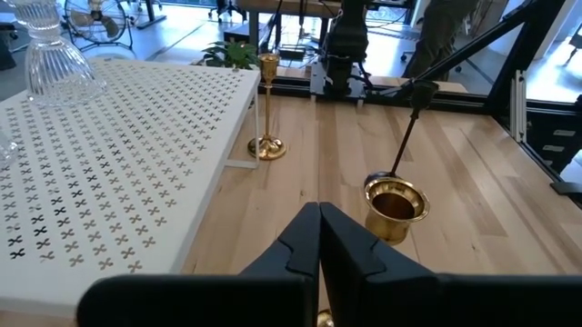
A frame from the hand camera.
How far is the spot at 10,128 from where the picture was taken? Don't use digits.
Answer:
Two hundred fifty-two millimetres
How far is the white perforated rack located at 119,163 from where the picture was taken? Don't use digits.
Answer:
Two hundred twenty-five millimetres
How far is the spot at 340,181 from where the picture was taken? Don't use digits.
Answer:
Four hundred sixty-seven millimetres
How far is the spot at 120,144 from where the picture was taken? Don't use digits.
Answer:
Two hundred forty-four millimetres
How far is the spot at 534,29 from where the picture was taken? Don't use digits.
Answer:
Five hundred seventy-six millimetres
